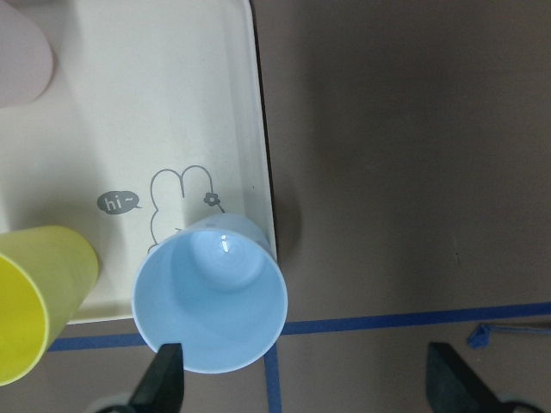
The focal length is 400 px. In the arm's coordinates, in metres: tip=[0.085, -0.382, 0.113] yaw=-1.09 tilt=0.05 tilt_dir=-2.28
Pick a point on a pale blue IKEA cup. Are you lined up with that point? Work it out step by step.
Pale blue IKEA cup: at (211, 292)
Spot straight below the gripper: (292, 260)
Offset right in the picture ≈ -0.057 m
Offset up in the picture ≈ -0.016 m
Picture right, in the arm's axes = (cos(yaw), sin(yaw)) = (cos(-1.09), sin(-1.09)) = (0.462, -0.887)
Picture up, in the arm's axes = (-sin(yaw), cos(yaw)) = (0.887, 0.462)
Move = offset right × picture right + offset up × picture up = -0.057 × (0.462, -0.887) + (-0.016) × (0.887, 0.462) = (-0.041, 0.043) m
New position = tip + move = (0.085, -0.382) + (-0.041, 0.043) = (0.044, -0.339) m
Distance to move = √((-0.041)² + 0.043²) = 0.059 m
Lined up (within 0.02 m)? 0.059 ≥ 0.02, so no
